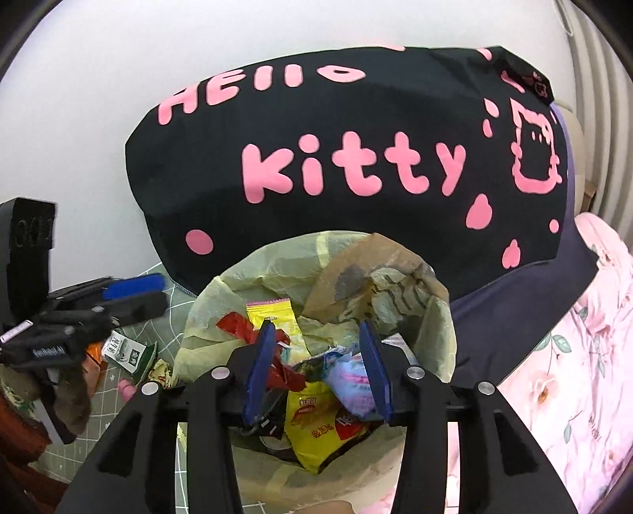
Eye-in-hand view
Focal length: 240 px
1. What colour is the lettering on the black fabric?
The lettering is pink.
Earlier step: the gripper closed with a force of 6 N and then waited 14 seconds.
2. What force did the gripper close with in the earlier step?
The gripper closed with a force of 6 N.
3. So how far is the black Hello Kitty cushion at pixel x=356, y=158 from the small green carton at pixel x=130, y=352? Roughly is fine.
426 mm
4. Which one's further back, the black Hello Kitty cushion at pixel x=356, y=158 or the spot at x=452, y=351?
The black Hello Kitty cushion at pixel x=356, y=158
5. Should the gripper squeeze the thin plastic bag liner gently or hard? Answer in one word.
Gently
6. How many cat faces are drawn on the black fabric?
There is one cat face drawn on the black fabric.
